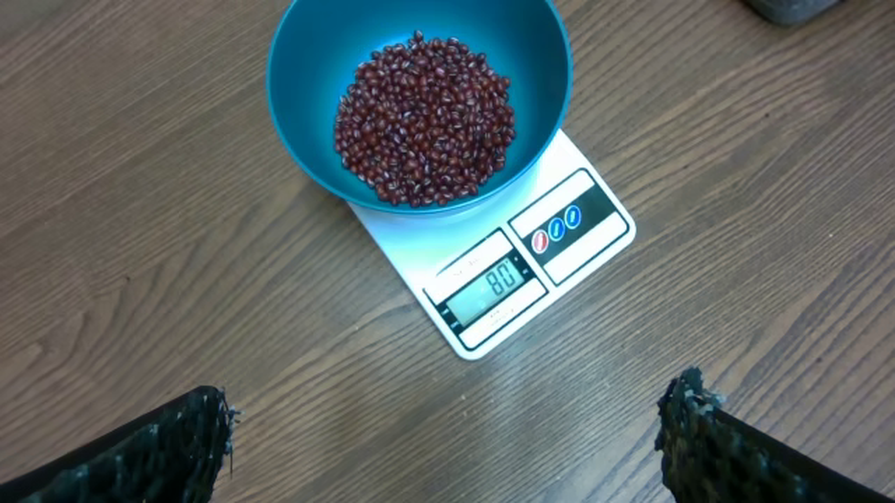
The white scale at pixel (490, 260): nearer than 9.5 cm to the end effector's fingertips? nope
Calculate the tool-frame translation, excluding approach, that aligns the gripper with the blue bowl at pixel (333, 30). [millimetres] left 73 mm, up 73 mm
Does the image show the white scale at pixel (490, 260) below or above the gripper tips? above
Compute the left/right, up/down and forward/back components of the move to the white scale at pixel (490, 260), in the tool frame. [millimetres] right 28 mm, down 68 mm, forward 203 mm
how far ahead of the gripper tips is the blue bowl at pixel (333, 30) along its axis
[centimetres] 24.7 cm
